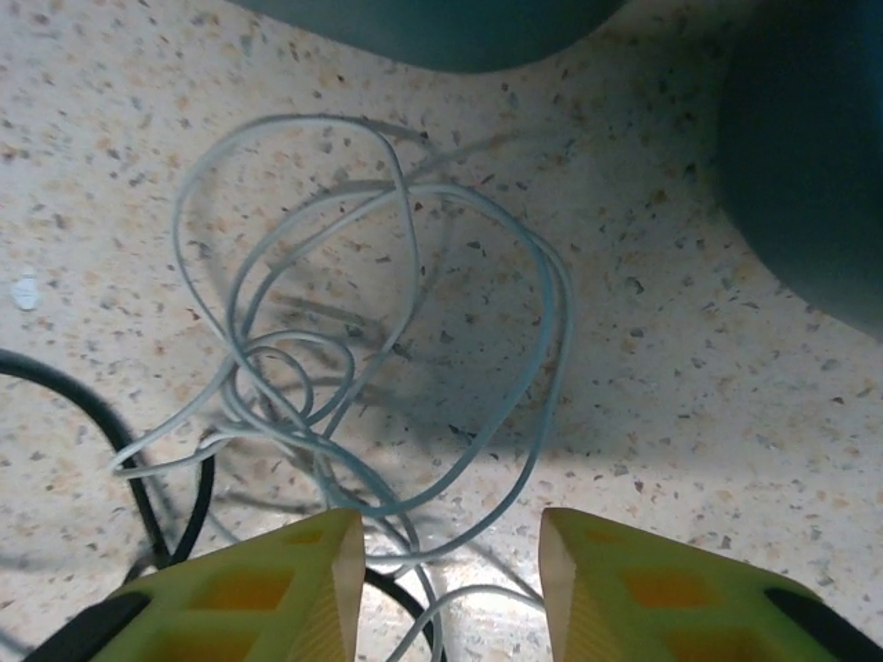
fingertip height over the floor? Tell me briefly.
To bring its tips level with the floor, the hand must descend 1.3 inches.
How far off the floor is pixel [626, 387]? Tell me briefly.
Pixel [626, 387] is 0.0 inches above the floor.
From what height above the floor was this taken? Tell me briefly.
The lens's height over the floor is 4.8 inches.
